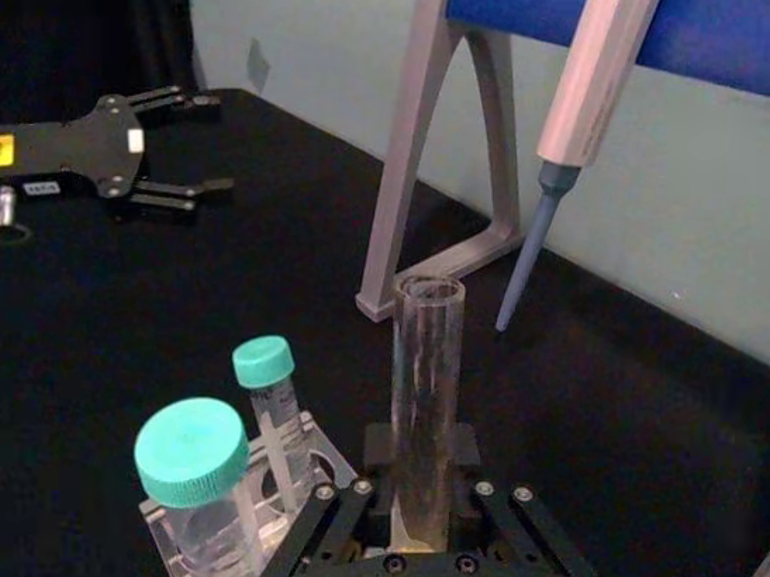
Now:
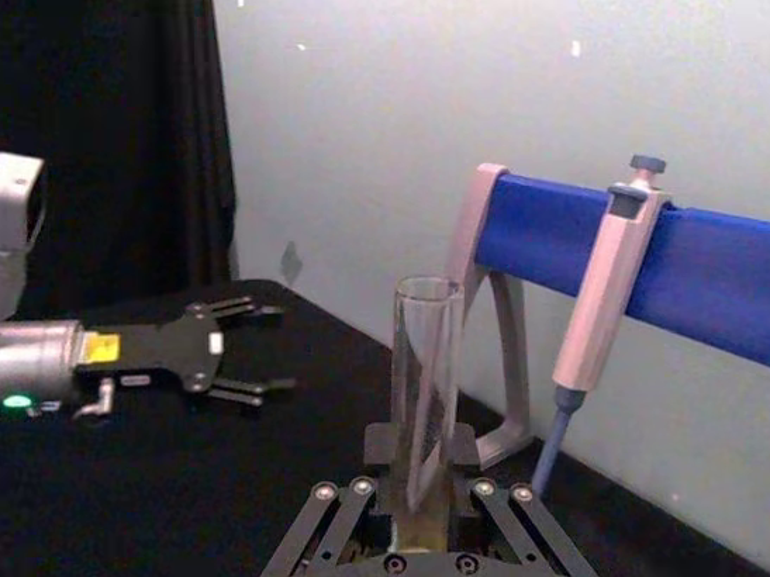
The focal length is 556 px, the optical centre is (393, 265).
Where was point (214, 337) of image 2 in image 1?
[133, 134]
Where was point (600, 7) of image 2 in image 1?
out of view
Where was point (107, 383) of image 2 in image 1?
[6, 192]
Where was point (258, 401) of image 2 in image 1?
[190, 205]
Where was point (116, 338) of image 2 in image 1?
[10, 139]
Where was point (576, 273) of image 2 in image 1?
[573, 15]
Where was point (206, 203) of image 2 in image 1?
out of view
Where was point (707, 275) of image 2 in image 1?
out of view
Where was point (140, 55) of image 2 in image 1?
out of view
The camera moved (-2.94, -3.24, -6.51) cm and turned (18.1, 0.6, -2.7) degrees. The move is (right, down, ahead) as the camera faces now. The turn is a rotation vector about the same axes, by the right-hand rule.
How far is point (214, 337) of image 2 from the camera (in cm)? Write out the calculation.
Same point in image 1: (133, 134)
Lens distortion: small
Without the rotation = (133, 134) rotated by (-18.1, -0.6, 2.7) degrees = (135, 300)
Disparity in x = 135 - 214 = -79 px
Pixels from centre = 135 - 393 = -258 px
Depth = (focal length * move right - pixels from centre * move ahead) / disparity = (556 * (-2.94) - (-258) * (-6.51)) / (-79) = (-1634.64 - 1679.58) / (-79) = -3314.22 / (-79) = 42.0 cm
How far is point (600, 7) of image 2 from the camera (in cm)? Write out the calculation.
Same point in image 1: out of view, so can't triangulate
Depth: about 42.7 cm
